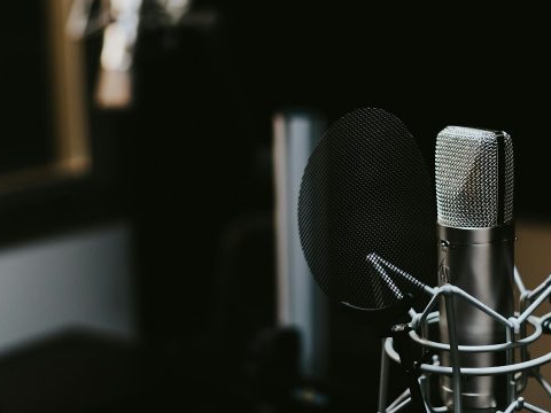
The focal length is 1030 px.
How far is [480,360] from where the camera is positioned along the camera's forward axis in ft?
2.92

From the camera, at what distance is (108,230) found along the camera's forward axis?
3.27 meters

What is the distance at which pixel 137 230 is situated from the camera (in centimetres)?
324

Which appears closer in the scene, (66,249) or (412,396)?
(412,396)

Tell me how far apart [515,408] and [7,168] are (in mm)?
2473

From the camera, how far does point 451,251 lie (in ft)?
2.94

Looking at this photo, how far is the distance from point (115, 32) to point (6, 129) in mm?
1263

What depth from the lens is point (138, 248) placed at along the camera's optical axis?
3253 millimetres

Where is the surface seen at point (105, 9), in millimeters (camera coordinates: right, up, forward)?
(-395, 457, 2411)

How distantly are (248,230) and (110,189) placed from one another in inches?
41.8

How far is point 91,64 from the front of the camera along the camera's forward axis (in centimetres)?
313

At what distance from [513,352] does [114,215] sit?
8.23ft

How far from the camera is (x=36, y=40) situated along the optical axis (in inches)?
125

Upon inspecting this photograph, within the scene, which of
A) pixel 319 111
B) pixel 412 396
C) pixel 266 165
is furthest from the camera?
pixel 319 111

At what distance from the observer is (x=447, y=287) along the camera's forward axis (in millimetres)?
805

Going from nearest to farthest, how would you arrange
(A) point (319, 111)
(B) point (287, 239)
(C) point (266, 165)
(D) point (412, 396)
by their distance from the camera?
(D) point (412, 396), (B) point (287, 239), (C) point (266, 165), (A) point (319, 111)

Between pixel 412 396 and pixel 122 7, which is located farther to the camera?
pixel 122 7

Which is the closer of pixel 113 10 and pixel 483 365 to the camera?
pixel 483 365

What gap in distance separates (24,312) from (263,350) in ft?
4.89

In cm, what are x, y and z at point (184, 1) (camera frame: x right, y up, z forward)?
(-18, 41, 209)

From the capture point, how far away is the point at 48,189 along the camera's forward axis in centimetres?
309

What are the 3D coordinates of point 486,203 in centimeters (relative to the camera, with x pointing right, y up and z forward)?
(18, 0, 88)

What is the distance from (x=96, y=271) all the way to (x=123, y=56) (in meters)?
1.49
